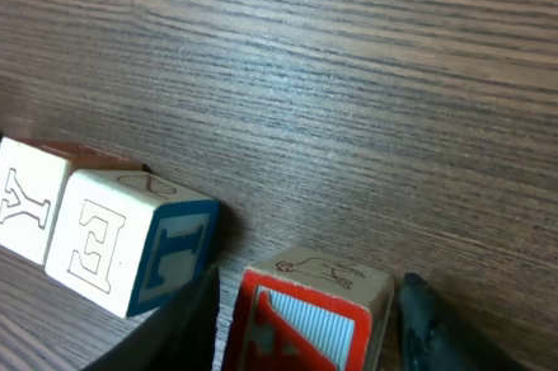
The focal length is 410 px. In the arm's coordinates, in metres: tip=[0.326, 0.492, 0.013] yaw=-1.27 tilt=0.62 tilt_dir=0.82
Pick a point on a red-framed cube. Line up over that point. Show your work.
Red-framed cube: at (289, 327)
Spot straight below the gripper: (307, 292)
Gap right in the picture: about 0.000 m
Gap up in the picture: about -0.004 m
Picture right, in the arm's axes = (cos(yaw), sin(yaw)) = (cos(-1.27), sin(-1.27)) = (0.296, -0.955)
Picture up, in the arm's axes = (-sin(yaw), cos(yaw)) = (0.955, 0.296)
Move = gap right * picture right + gap up * picture up = 0.000 * (0.296, -0.955) + (-0.004) * (0.955, 0.296) = (-0.004, -0.001) m
New position = tip + move = (0.326, 0.492) + (-0.004, -0.001) = (0.322, 0.491) m
Distance to move = sqrt((-0.004)^2 + (-0.001)^2) = 0.004 m
Already lined up (within 0.02 m)? 0.004 < 0.02, so yes
